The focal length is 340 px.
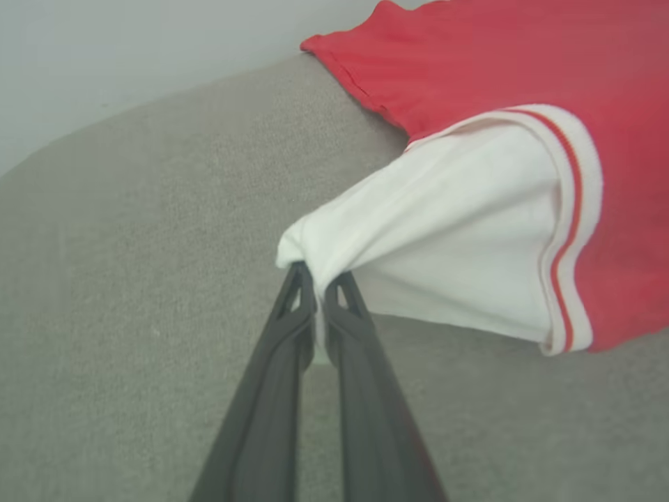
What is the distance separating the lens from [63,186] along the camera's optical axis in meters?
0.298

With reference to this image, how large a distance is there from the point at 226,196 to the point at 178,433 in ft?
0.499

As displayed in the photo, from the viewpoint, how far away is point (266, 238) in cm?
22.3

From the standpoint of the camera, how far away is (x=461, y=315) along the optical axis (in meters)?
0.129

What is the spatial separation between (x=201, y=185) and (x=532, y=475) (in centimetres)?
26.6

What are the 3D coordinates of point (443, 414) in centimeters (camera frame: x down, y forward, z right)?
(7.8, 16.2, 5.2)

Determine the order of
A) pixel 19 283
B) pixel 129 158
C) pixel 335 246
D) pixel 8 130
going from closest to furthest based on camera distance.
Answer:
pixel 335 246
pixel 19 283
pixel 129 158
pixel 8 130

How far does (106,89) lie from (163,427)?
1.631 feet

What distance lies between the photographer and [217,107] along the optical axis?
1.044 feet

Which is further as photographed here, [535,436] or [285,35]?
[285,35]

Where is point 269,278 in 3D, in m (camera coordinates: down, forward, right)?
(0.017, 0.208, -0.040)

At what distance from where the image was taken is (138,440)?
0.579 ft

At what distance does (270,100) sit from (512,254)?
0.862 ft

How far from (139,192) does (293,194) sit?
0.131 meters

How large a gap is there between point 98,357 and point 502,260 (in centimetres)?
22.5

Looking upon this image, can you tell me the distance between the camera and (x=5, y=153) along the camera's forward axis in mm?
503

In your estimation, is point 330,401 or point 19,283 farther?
point 19,283

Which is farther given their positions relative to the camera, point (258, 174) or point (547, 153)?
point (258, 174)

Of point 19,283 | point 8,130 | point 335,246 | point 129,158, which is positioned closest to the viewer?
point 335,246

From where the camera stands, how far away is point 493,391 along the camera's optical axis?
16.4cm

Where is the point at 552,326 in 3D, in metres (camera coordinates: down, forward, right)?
(0.030, 0.132, 0.085)

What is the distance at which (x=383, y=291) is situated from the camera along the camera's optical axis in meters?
0.121

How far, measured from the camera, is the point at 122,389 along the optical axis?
190 millimetres
